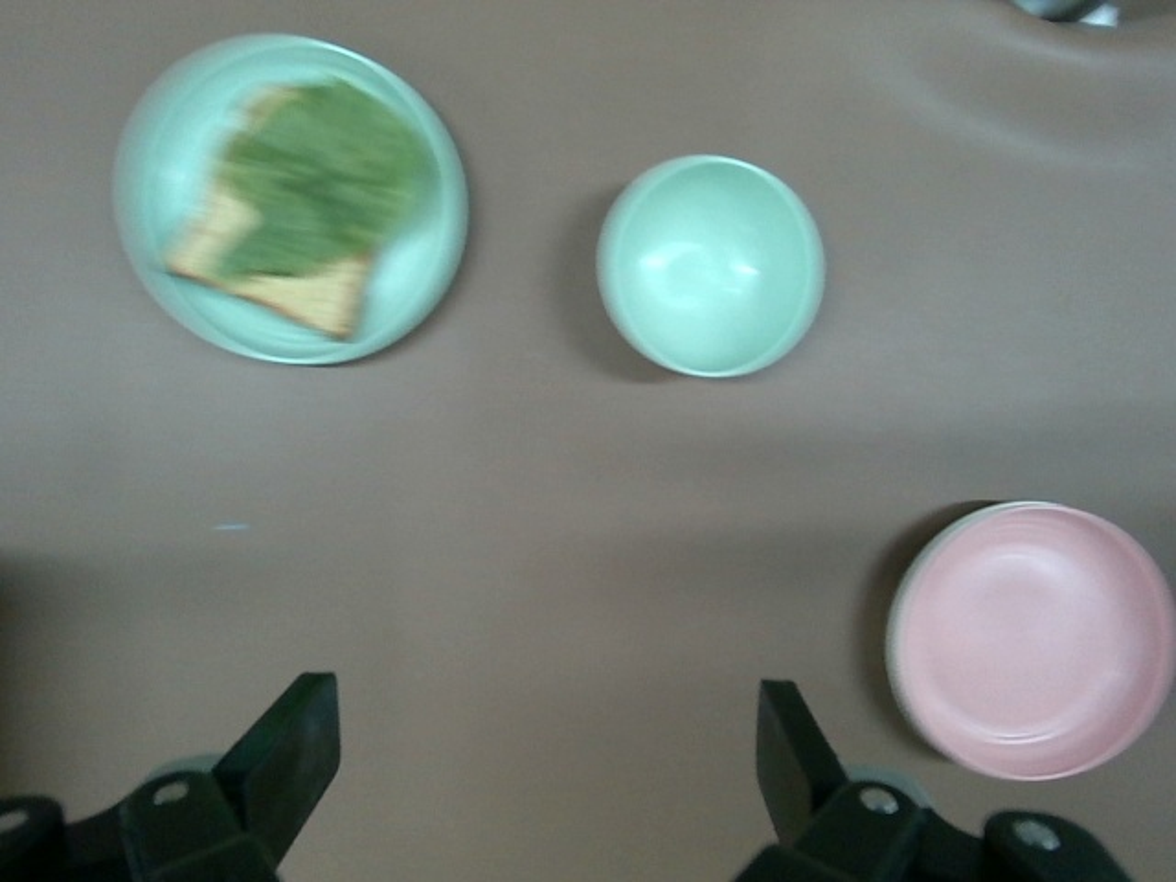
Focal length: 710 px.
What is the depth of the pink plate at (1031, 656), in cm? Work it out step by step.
Real size ≈ 20.1 cm
Opposite edges: (1031, 502), (1031, 778)
Size in pixels = 778 − 502 = 276 px
Distance = focal length × real size / size in pixels = 710 × 20.1 / 276 = 51.7 cm
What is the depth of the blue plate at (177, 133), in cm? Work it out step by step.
Real size ≈ 22.4 cm
Opposite edges: (114, 199), (467, 199)
Size in pixels = 467 − 114 = 353 px
Distance = focal length × real size / size in pixels = 710 × 22.4 / 353 = 45.1 cm
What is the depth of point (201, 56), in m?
0.45
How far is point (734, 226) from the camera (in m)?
0.47
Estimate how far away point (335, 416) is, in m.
0.47
